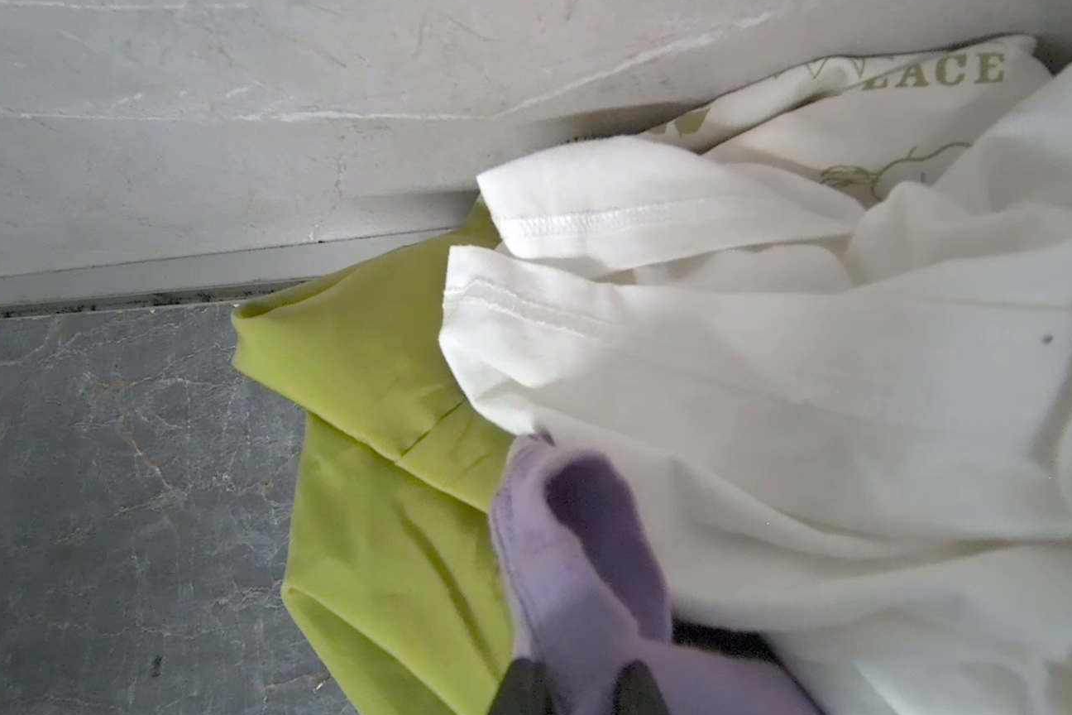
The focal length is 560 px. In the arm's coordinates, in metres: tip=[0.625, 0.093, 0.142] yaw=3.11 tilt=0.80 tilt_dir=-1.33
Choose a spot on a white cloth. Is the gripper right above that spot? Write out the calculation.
White cloth: at (1001, 430)
Where the gripper would land: (574, 683)
Offset right in the image ≈ 0.075 m
Offset up in the image ≈ 0.038 m
Image right, in the arm's axes = (cos(yaw), sin(yaw)) = (cos(3.11), sin(3.11)) = (-1.000, 0.032)
Image up, in the arm's axes = (-sin(yaw), cos(yaw)) = (-0.032, -1.000)
Move = offset right * image right + offset up * image up = 0.075 * (-1.000, 0.032) + 0.038 * (-0.032, -1.000) = (-0.076, -0.036) m
Goal = tip + move = (0.625, 0.093) + (-0.076, -0.036) = (0.549, 0.057) m
Distance to move = sqrt((-0.076)^2 + (-0.036)^2) = 0.084 m
Lined up (within 0.02 m)? 0.084 >= 0.02, so no
